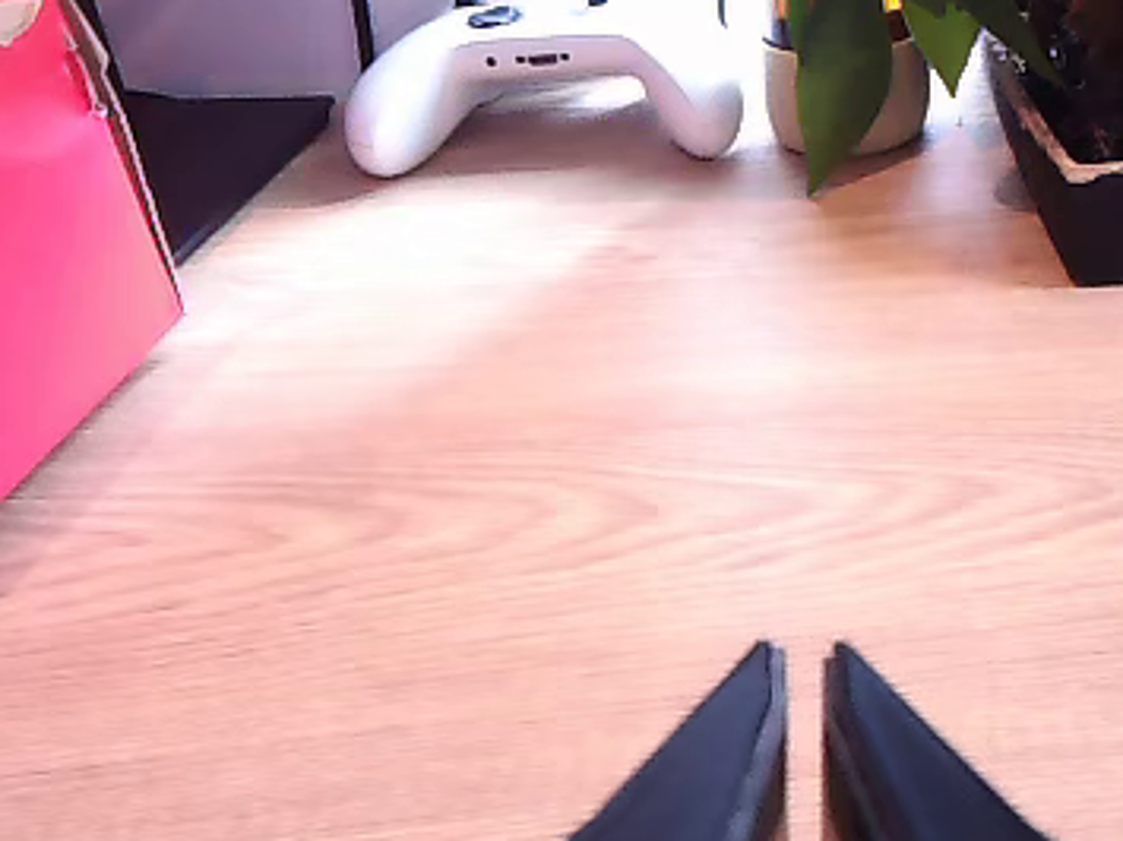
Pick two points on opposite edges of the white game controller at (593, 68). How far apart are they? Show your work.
Real span ≈ 14.5 cm
Edge pixels: (358, 82), (731, 60)
Apparent span = √((731 - 358)² + (82 - 60)²) = 374 px
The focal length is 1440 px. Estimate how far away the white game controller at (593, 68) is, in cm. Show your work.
Depth = focal length × real span / apparent span = 1440 × 14.5 / 374 = 55.8 cm
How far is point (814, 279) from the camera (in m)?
0.467
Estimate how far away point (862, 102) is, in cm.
51.1
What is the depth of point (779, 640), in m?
0.324
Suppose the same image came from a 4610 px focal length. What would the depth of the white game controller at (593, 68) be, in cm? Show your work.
Depth = focal length × real span / apparent span = 4610 × 14.5 / 374 = 178.7 cm
